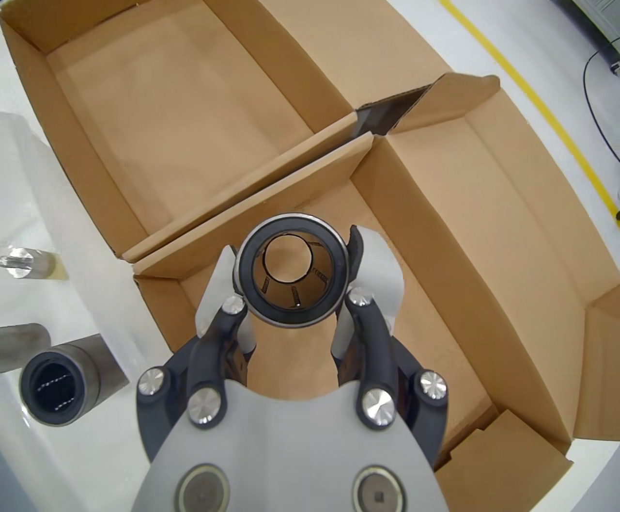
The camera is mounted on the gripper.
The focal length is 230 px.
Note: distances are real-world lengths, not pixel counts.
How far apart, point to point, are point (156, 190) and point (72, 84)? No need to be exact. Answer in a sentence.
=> Measured point to point, point (156, 190) and point (72, 84) are 17 centimeters apart.
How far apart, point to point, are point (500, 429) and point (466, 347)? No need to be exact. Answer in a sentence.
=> Measured point to point, point (500, 429) and point (466, 347) are 8 centimeters apart.
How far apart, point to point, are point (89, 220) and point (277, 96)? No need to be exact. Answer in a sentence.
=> Measured point to point, point (89, 220) and point (277, 96) are 23 centimeters apart.
